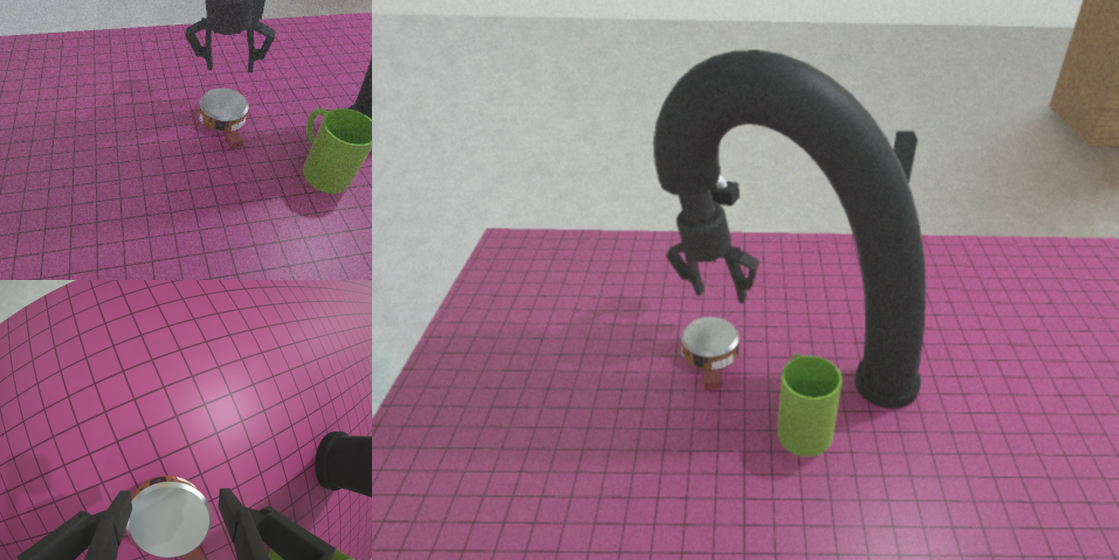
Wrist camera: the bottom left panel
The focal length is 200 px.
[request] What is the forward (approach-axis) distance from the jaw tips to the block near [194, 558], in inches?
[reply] 1.8 inches
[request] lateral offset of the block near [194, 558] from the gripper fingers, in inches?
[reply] 0.9 inches to the right
